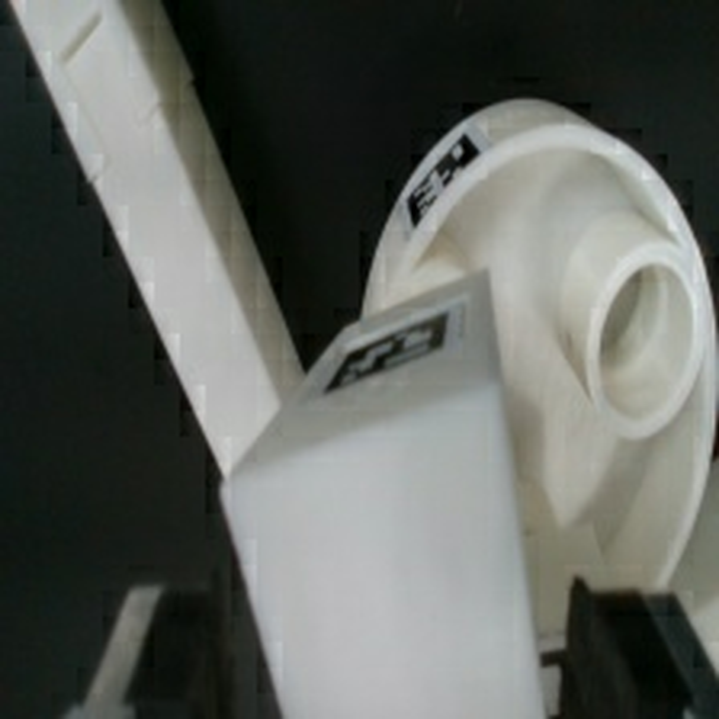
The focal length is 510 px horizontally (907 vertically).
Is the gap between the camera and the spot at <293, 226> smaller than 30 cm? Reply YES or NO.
YES

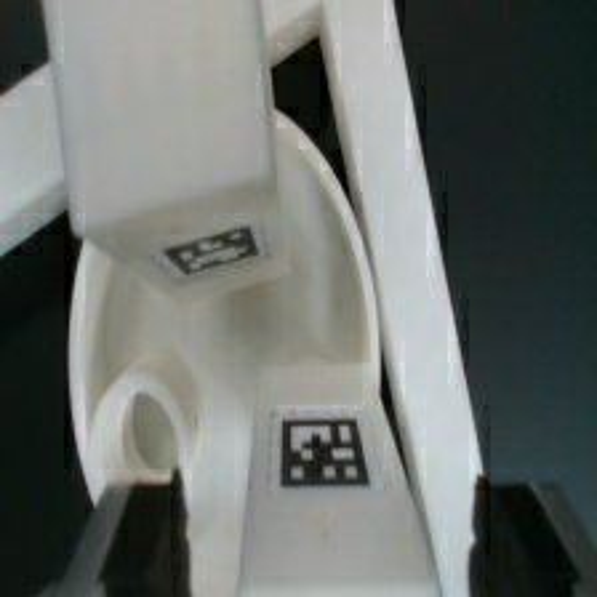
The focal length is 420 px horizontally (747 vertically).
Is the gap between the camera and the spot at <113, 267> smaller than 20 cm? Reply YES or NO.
YES

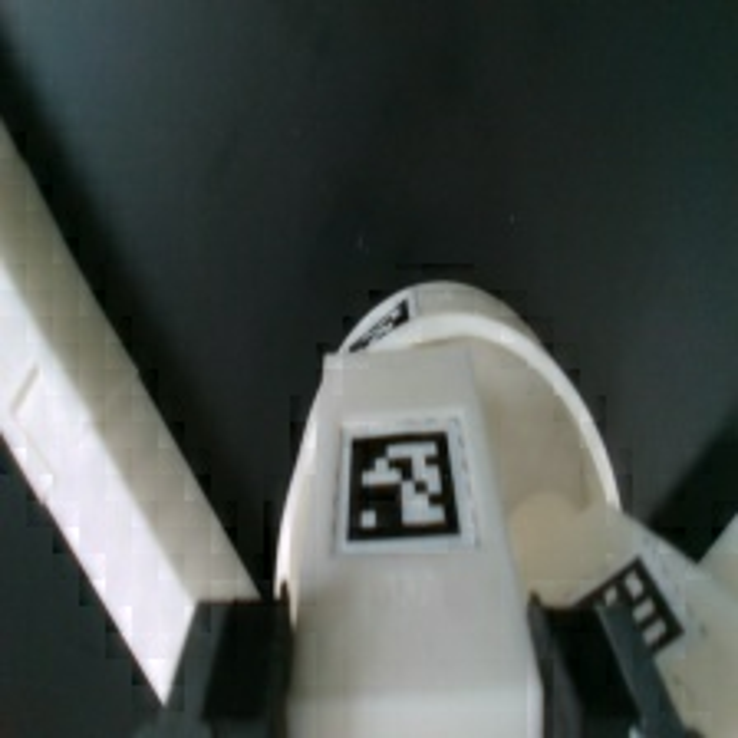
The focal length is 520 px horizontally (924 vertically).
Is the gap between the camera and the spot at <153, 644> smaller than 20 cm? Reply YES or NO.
YES

